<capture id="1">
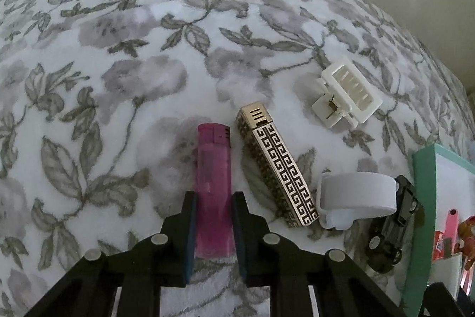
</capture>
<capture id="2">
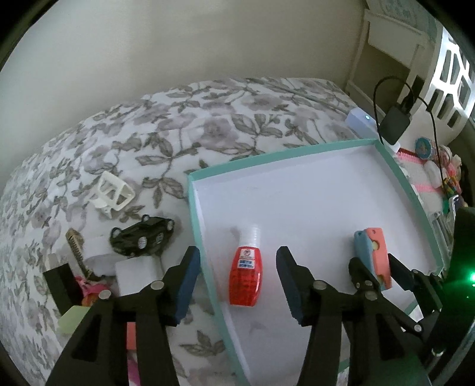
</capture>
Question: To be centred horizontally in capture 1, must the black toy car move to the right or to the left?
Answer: Left

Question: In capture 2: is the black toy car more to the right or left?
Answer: Left

